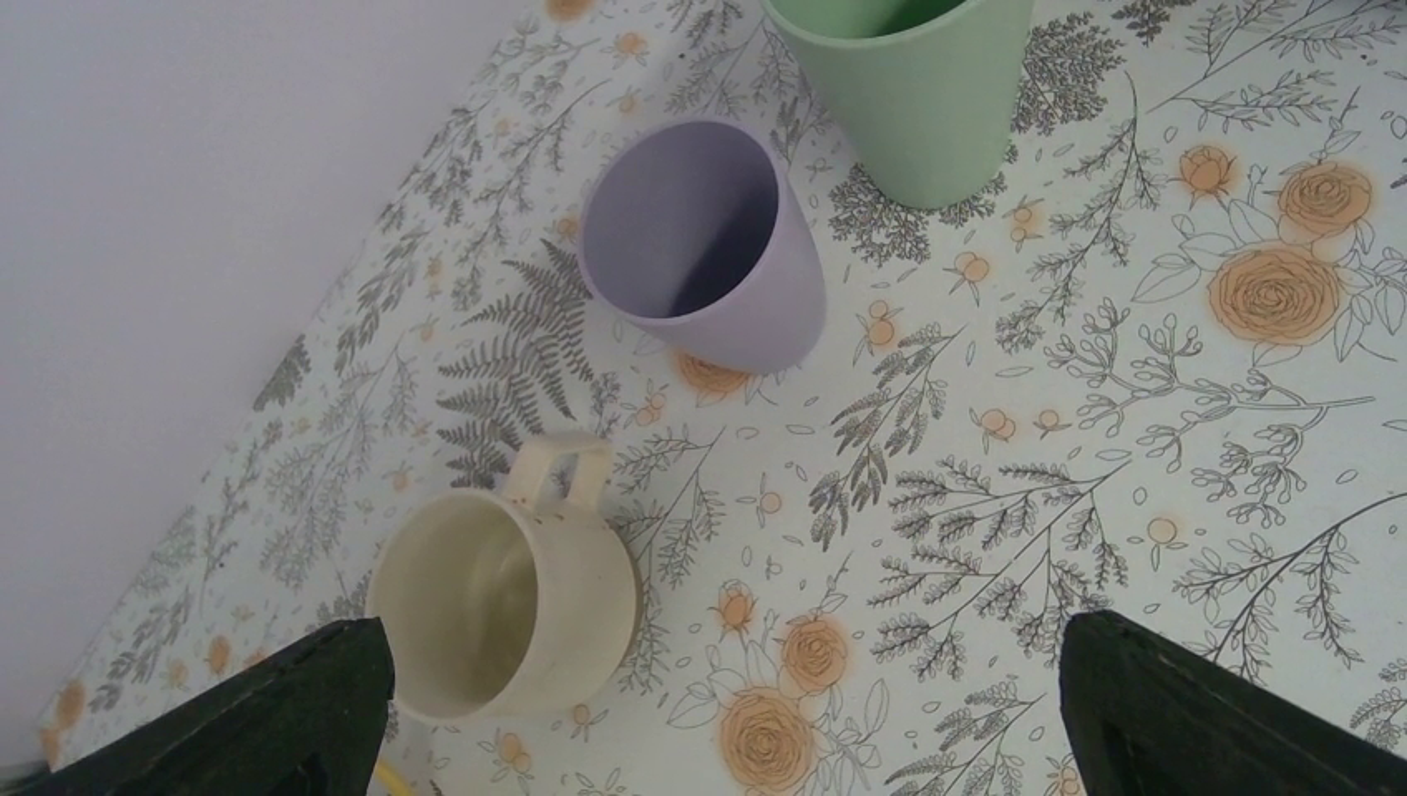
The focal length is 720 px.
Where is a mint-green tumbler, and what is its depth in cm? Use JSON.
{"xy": [911, 62], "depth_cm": 21.2}
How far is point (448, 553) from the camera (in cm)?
32.1
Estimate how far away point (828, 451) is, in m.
0.313
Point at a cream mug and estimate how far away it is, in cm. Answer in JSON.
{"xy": [505, 587], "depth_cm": 35.5}
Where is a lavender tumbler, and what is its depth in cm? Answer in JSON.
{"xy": [701, 264], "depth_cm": 31.4}
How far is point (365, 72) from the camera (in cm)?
41.4
